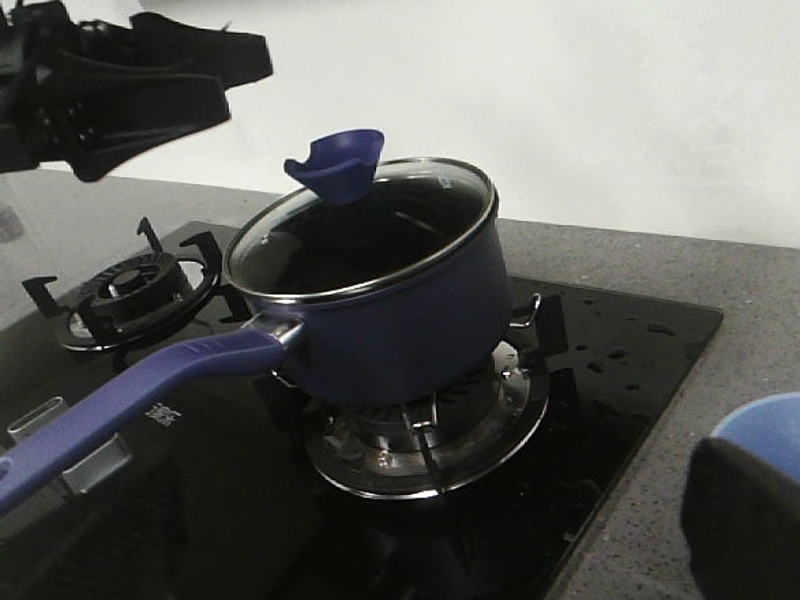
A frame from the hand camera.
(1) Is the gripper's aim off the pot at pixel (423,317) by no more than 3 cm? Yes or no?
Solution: No
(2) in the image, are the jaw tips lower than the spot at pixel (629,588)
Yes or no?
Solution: No
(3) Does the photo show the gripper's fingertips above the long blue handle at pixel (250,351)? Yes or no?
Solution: No
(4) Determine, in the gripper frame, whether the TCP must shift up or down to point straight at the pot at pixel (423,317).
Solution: Down
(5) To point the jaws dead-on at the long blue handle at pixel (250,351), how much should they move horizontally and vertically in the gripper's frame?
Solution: Left by 9.2 cm and down by 6.4 cm
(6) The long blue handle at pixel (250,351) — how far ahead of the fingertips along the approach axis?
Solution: About 20.5 cm
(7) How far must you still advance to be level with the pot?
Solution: About 23.0 cm
